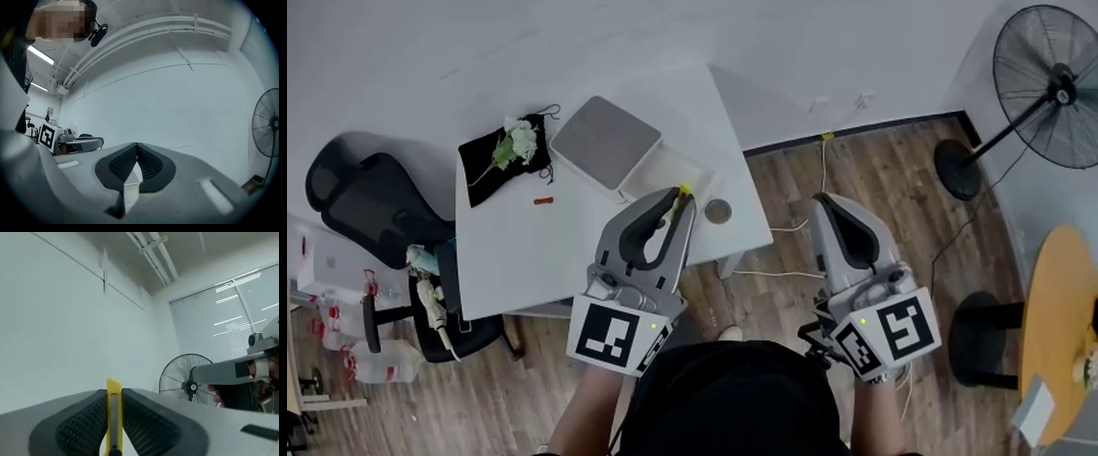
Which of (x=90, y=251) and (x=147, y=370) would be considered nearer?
(x=90, y=251)

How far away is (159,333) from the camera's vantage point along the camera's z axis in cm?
227.1

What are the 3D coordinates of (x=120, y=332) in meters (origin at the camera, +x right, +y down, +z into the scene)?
(-0.177, -0.105, 1.271)

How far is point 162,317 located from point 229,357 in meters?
1.150

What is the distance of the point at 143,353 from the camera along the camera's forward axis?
161.2 cm

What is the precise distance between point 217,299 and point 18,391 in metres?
2.424

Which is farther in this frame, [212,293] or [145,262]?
[145,262]

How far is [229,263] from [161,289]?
1.238 meters

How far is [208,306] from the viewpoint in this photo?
6.528 feet

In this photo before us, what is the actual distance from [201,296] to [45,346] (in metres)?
2.193

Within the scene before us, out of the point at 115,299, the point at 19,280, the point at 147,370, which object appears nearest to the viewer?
the point at 19,280

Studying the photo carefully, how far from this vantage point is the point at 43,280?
61.5 centimetres

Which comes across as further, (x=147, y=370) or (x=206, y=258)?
(x=206, y=258)

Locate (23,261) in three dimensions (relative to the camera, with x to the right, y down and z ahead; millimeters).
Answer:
(-628, -441, 496)

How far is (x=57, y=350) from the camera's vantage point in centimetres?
66.2

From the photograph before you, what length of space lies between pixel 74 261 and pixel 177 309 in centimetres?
174.7

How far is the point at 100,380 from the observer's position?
92.2cm

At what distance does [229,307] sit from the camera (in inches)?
72.70

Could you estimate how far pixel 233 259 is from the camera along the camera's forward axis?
181.8cm

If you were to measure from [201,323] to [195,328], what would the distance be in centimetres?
11.5

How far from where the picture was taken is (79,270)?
905 mm

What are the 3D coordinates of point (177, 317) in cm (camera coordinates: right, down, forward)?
(62.1, -42.0, 218.9)

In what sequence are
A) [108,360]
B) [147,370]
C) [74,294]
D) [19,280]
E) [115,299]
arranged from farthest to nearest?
[147,370], [115,299], [108,360], [74,294], [19,280]
